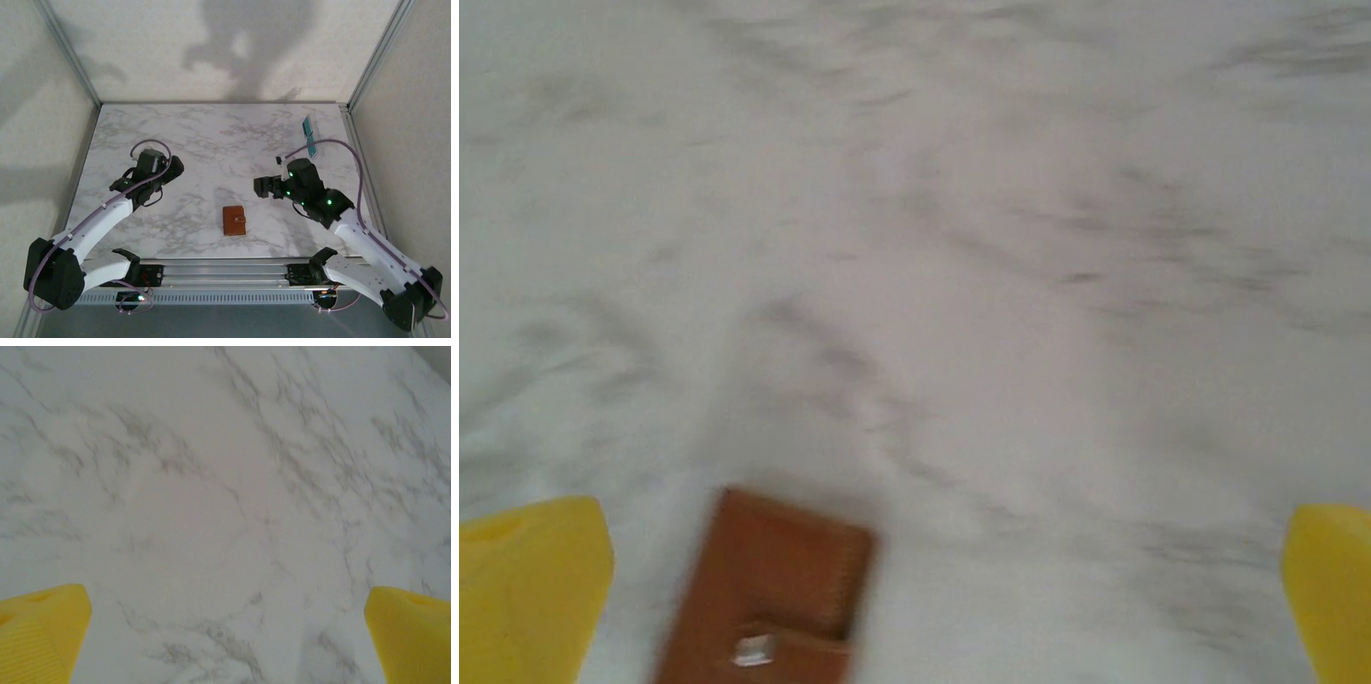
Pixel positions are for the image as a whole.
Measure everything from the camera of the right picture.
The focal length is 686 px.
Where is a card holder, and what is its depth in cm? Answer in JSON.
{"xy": [771, 589], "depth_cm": 26.7}
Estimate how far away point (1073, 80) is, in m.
0.350
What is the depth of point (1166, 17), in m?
0.350
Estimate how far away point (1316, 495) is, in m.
0.250
